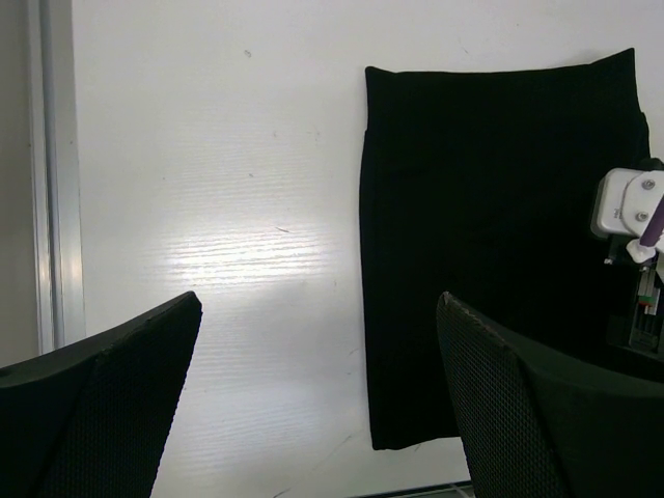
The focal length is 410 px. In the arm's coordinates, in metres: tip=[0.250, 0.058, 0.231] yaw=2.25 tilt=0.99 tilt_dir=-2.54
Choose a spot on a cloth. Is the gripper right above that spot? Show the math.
Cloth: at (485, 166)
Where the gripper would land: (301, 296)
Offset right in the picture: about 0.176 m
Offset up in the picture: about 0.125 m
Picture right, in the arm's axes = (cos(yaw), sin(yaw)) = (cos(2.25), sin(2.25)) = (-0.628, 0.778)
Picture up, in the arm's axes = (-sin(yaw), cos(yaw)) = (-0.778, -0.628)
Move = offset right * picture right + offset up * picture up = 0.176 * (-0.628, 0.778) + 0.125 * (-0.778, -0.628) = (-0.208, 0.058) m
Target = tip + move = (0.250, 0.058) + (-0.208, 0.058) = (0.042, 0.116) m
Distance to move = sqrt((-0.208)^2 + 0.058^2) = 0.216 m
Lined up (within 0.02 m)? 0.216 >= 0.02, so no
